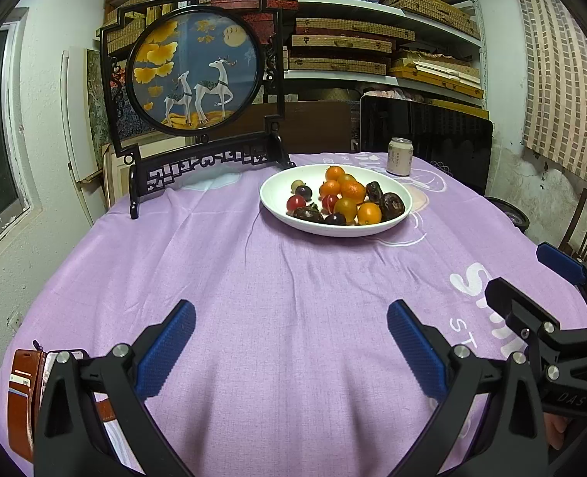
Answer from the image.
| the spot at pixel <147, 249> range from camera | 0.311 m |
| the spot at pixel <491, 272> camera range | 0.241 m |
| measured depth of the spot at pixel <320, 36> | 0.869 m |
| farthest of the spot at pixel <223, 68> and the spot at pixel <250, 335> | the spot at pixel <223, 68> |
| far object the spot at pixel <293, 418> vs the spot at pixel <131, 61> | the spot at pixel <131, 61> |
| the spot at pixel <320, 36> ↔ the spot at pixel <250, 335> distance | 1.303 m |
| measured distance the spot at pixel <223, 68> to the spot at pixel <147, 249> | 0.398 m |
